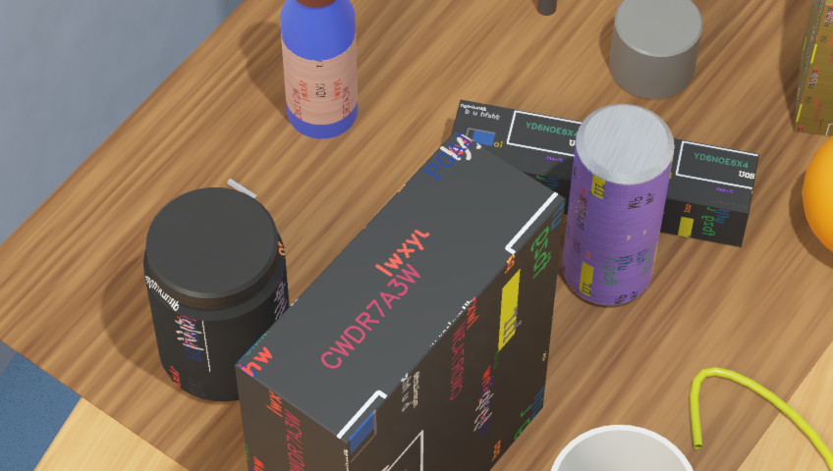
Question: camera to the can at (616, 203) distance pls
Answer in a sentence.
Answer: The can at (616, 203) sits 1.22 m from the camera.

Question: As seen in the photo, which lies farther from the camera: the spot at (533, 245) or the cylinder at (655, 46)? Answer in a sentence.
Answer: Given the spot at (533, 245) and the cylinder at (655, 46), the farther one from the lens is the cylinder at (655, 46).

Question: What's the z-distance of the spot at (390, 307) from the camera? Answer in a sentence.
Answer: From the lens, the spot at (390, 307) is about 1.06 m away.

